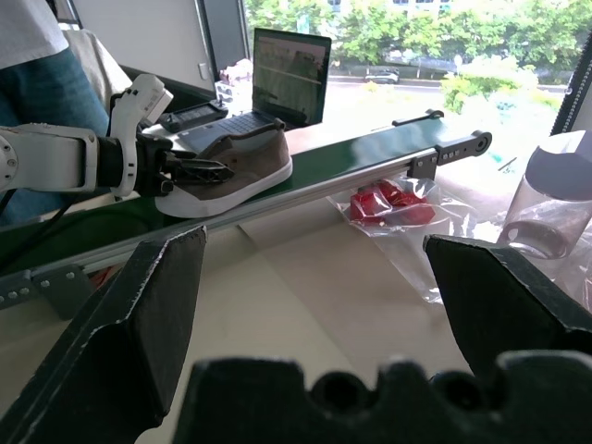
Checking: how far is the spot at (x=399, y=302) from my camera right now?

Around 36.6 centimetres.

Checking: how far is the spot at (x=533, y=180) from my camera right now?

Around 31.1 centimetres.

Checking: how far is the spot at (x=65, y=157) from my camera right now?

Around 29.6 centimetres.

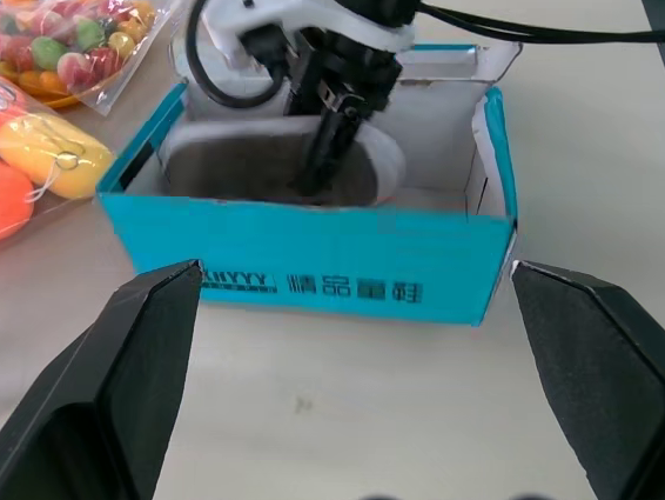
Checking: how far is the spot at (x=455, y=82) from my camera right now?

Around 28.0 centimetres.

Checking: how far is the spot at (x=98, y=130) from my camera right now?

Around 41.2 centimetres.

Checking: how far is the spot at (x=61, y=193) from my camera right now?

Around 35.2 centimetres.

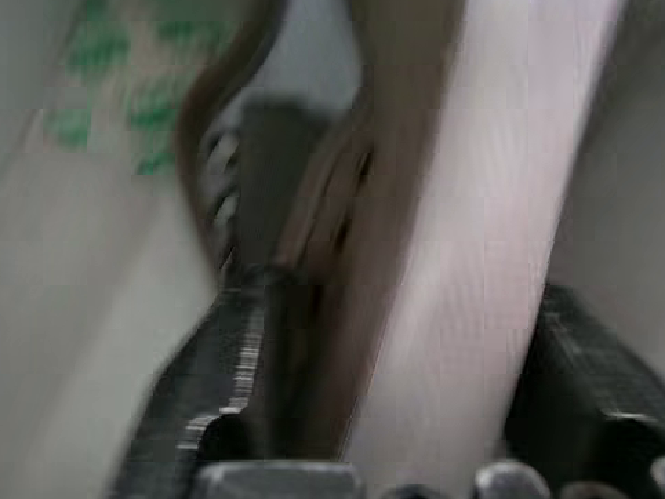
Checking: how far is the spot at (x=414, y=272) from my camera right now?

Around 6.3 centimetres.

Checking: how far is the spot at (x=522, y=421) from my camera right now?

Around 6.7 centimetres.

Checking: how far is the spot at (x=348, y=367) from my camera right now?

Around 6.9 centimetres.

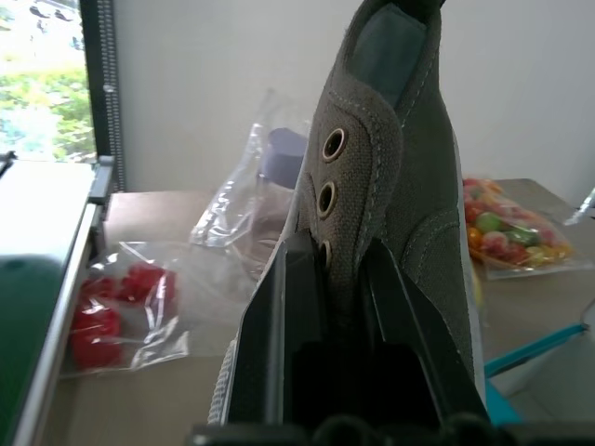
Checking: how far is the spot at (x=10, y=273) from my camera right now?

Around 24.0 centimetres.

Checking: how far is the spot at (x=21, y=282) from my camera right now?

Around 23.6 centimetres.

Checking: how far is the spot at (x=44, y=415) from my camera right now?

Around 18.2 centimetres.

